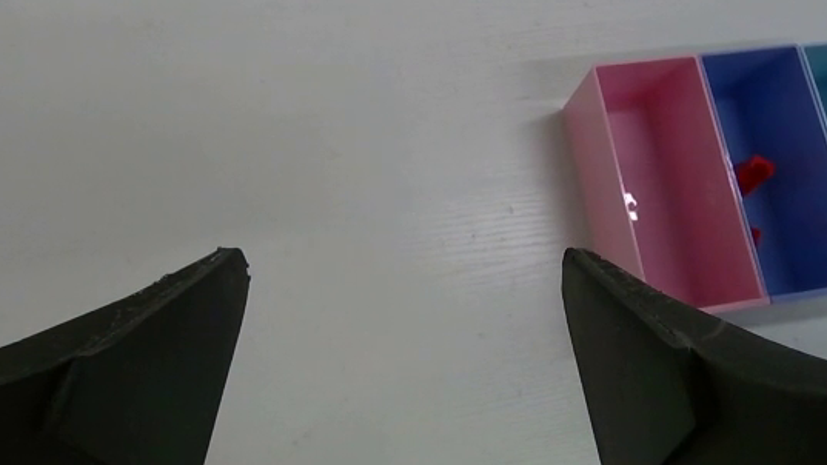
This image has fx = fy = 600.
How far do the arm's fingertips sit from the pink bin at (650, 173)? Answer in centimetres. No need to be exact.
35 cm.
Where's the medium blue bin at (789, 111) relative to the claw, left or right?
Right.
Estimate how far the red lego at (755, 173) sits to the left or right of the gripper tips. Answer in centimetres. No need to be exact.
24 cm right.
